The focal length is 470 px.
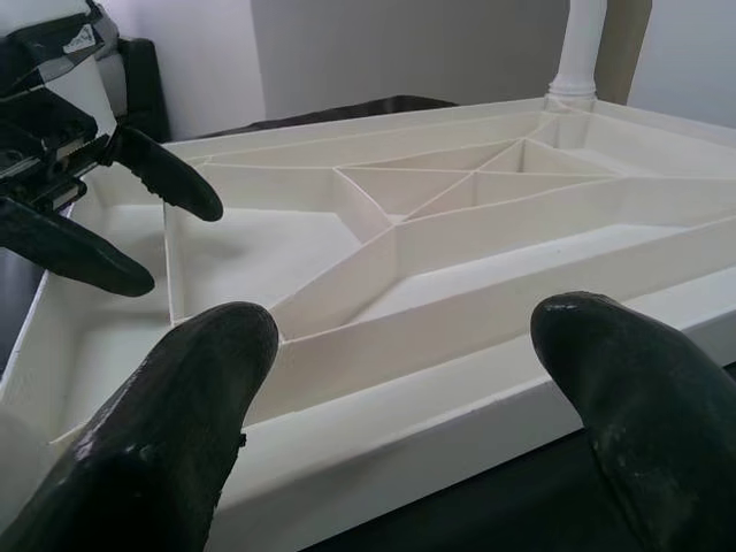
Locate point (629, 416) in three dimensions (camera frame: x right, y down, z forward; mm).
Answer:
(40, 22, 71)

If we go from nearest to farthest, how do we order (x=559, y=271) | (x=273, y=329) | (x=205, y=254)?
(x=273, y=329) → (x=559, y=271) → (x=205, y=254)

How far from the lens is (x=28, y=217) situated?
7.03 inches

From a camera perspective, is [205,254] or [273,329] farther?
[205,254]

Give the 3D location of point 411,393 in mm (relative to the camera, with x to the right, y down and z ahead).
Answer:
(13, 39, 147)

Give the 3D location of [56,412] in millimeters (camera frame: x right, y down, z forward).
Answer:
(-100, 45, 149)

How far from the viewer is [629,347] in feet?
0.24

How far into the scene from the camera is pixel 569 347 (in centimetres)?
8.7

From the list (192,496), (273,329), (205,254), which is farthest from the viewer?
(205,254)

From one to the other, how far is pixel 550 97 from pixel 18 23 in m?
0.42

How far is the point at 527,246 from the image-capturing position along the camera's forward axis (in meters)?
0.26

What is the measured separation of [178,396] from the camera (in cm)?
6.5

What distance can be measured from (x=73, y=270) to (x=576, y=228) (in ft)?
0.84

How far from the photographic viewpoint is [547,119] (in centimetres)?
43.0

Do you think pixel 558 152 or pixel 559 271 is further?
pixel 558 152

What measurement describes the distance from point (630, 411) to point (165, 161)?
0.858 ft

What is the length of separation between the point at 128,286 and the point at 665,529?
20.0 centimetres

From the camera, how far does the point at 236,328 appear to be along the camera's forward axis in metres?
0.09

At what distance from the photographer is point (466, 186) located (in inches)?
11.89

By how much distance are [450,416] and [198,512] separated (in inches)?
3.42

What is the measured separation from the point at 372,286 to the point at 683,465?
16.0 centimetres

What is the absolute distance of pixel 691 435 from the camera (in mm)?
62

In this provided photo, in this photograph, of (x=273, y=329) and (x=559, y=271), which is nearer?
(x=273, y=329)
